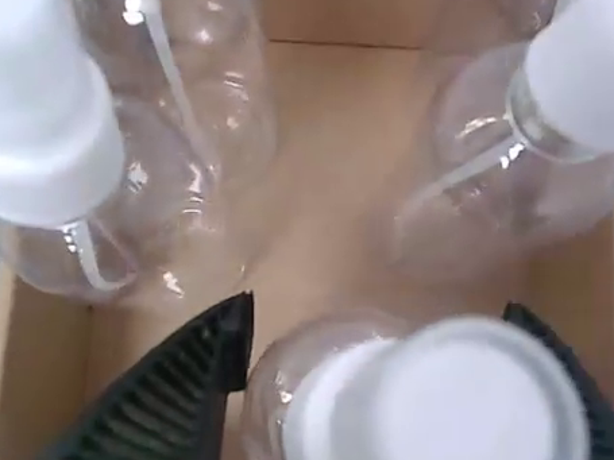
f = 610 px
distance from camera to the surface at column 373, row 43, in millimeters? About 224 mm from the camera.
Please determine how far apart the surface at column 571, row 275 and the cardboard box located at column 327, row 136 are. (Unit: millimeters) Roughly 95 mm in a straight line.
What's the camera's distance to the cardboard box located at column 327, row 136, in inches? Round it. I'd say 9 in.
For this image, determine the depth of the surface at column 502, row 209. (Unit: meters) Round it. I'd say 0.13 m.
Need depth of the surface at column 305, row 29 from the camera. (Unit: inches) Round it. The depth is 9 in.
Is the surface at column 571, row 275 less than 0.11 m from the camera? No
